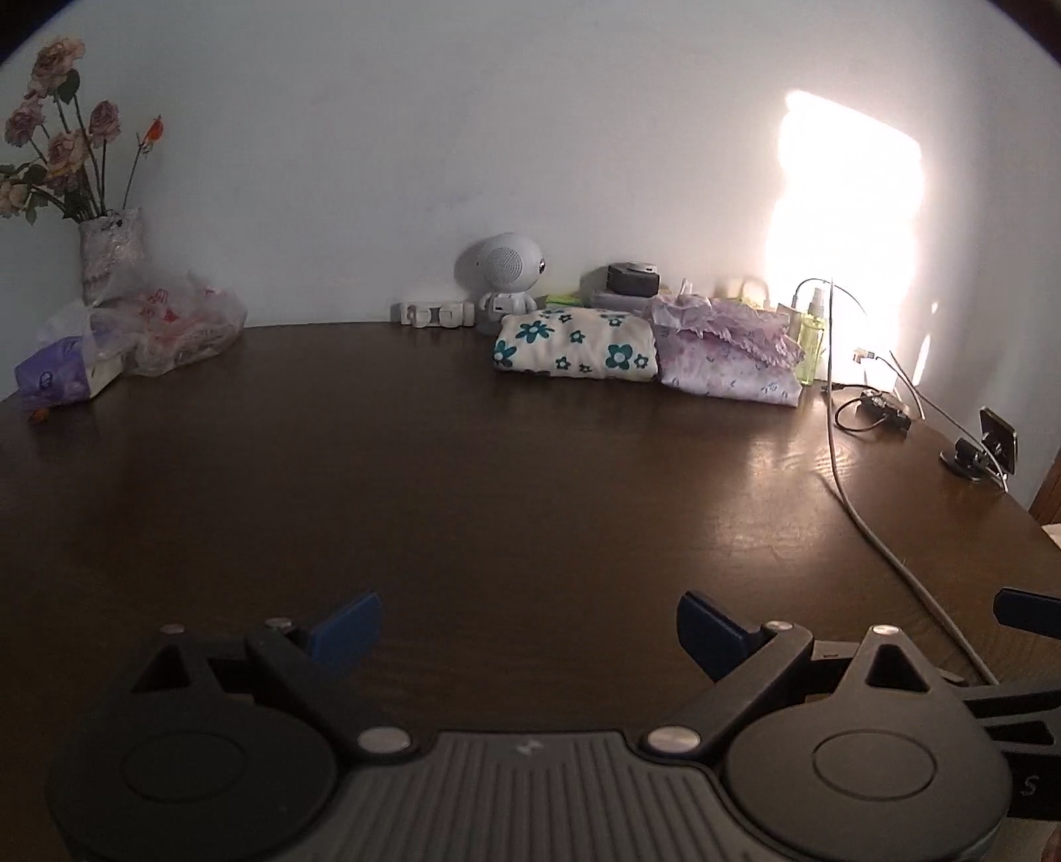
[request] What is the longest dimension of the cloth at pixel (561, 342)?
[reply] approx. 14.9 cm
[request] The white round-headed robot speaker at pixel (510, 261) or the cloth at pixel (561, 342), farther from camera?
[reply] the white round-headed robot speaker
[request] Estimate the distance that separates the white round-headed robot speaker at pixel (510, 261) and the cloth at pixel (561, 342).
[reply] approx. 18.4 cm
